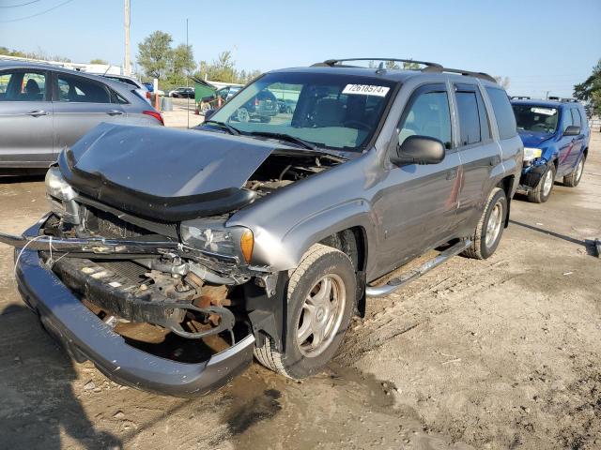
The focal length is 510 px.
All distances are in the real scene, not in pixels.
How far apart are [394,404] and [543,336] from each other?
1.74m

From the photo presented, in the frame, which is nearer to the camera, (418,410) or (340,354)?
(418,410)

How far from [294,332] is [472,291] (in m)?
2.69

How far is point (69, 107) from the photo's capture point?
730cm

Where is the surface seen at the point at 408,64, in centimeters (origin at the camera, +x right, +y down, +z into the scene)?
(107, -159, 497)

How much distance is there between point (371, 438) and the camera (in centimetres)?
271

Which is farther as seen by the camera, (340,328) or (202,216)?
(340,328)

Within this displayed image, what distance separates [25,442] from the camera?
97.8 inches

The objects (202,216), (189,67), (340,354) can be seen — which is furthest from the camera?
(189,67)

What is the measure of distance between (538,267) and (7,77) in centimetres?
724

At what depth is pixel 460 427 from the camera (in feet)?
9.38

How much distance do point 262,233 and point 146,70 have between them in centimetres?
6907

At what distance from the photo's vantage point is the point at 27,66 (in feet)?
23.0

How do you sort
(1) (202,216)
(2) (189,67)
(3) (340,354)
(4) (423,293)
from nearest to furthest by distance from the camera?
(1) (202,216), (3) (340,354), (4) (423,293), (2) (189,67)

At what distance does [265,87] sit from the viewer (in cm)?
447

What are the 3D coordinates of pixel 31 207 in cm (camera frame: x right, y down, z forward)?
(-348, -22, 653)

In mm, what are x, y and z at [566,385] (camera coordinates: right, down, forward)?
(1773, 1073, 3365)

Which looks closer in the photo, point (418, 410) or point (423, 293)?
point (418, 410)

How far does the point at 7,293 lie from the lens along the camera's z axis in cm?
401

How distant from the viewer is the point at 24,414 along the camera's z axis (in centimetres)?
268

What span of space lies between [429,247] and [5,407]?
3303mm

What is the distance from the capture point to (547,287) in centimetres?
518

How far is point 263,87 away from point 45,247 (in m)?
2.41
